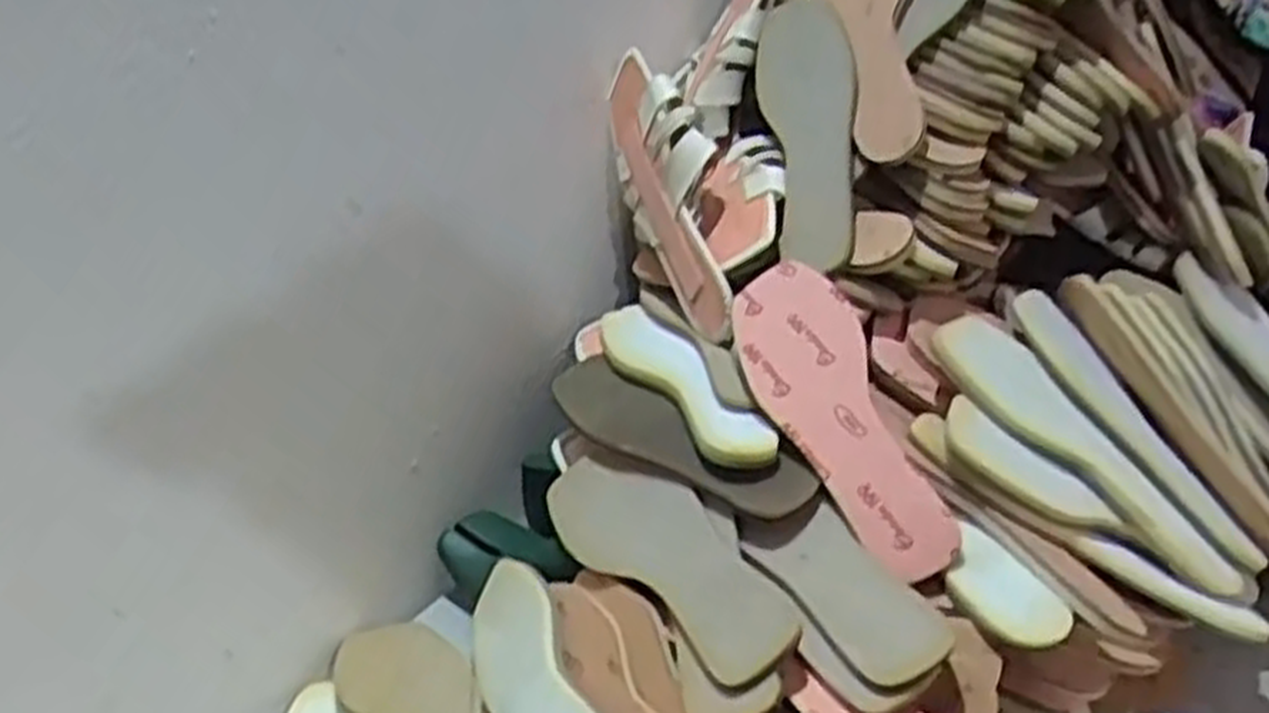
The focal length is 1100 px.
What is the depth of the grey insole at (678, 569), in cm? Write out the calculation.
Edges: (567, 468), (783, 654)
Physical size ≈ 18.4 cm
Size in pixels = √((783 - 567)² + (654 - 468)²) = 285 px
Depth = focal length × physical size / size in pixels = 1100 × 18.4 / 285 = 71.0 cm
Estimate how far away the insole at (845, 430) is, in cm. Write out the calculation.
Edges: (766, 270), (921, 582)
Physical size ≈ 23.1 cm
Size in pixels = √((921 - 766)² + (582 - 270)²) = 348 px
Depth = focal length × physical size / size in pixels = 1100 × 23.1 / 348 = 73.0 cm
